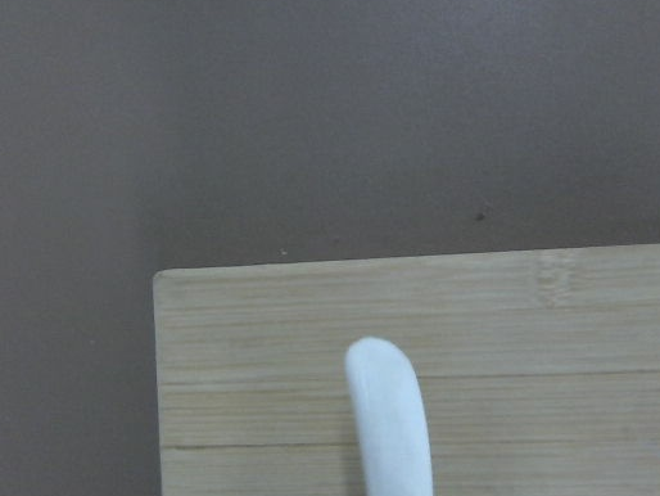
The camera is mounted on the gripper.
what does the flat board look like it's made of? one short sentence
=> It looks like it's made of bamboo or a similar light wood.
If you measured from the camera, would the spot at pixel column 330, row 296 or the spot at column 388, row 432 be closer?
=> That's the spot at column 388, row 432.
How far does the spot at pixel column 98, row 27 lie from the point of view of this shot?
=> Its depth is about 24.4 cm.
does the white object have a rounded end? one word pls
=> Yes
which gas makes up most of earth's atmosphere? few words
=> Nitrogen, about 78%
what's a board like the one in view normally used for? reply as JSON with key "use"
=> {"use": "cutting and preparing food"}
